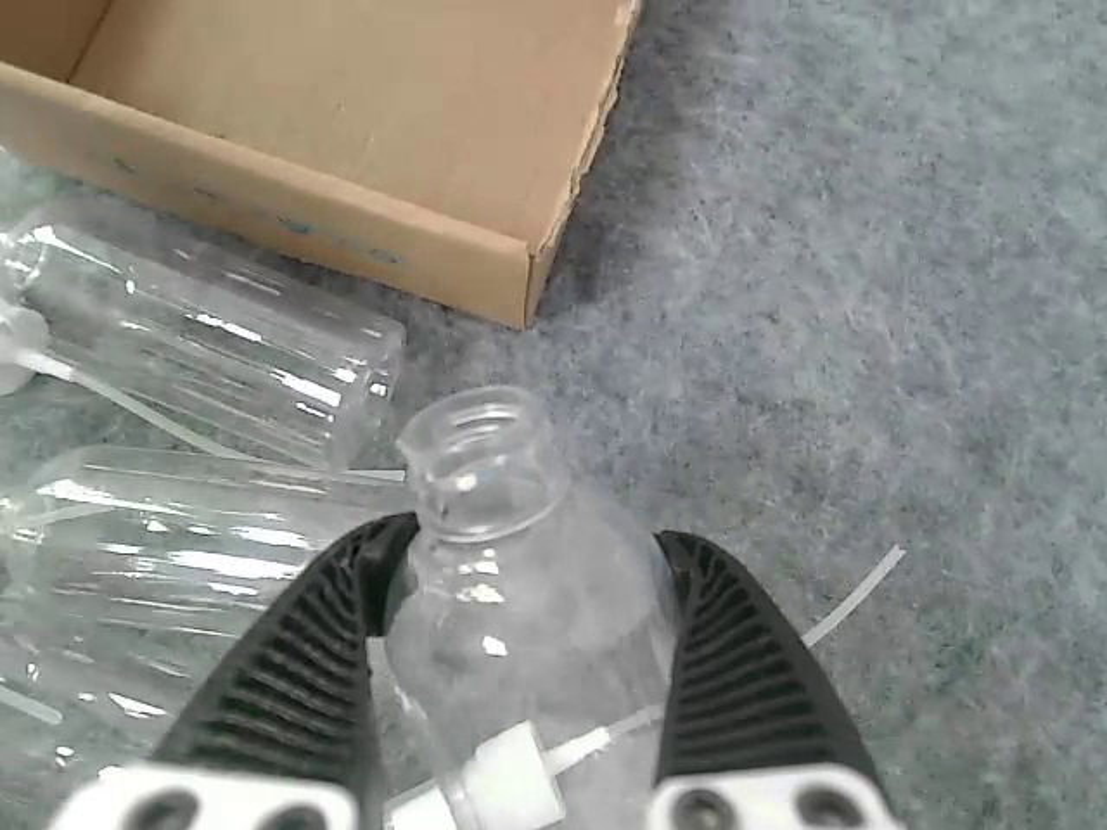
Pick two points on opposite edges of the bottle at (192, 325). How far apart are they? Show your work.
Real size ≈ 5.1 cm
Endpoints: (155, 419), (223, 251)
Size in the image = sqrt((223 - 155)^2 + (419 - 251)^2) = 181 px
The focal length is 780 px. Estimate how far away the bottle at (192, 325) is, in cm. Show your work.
Distance from the camera = focal length * real size / size in the image = 780 * 5.1 / 181 = 22.0 cm
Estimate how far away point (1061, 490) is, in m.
0.215
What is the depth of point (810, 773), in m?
0.080
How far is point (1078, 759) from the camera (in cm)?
20.1
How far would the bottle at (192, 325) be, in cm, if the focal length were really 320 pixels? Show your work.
Distance from the camera = focal length * real size / size in the image = 320 * 5.1 / 181 = 9.0 cm
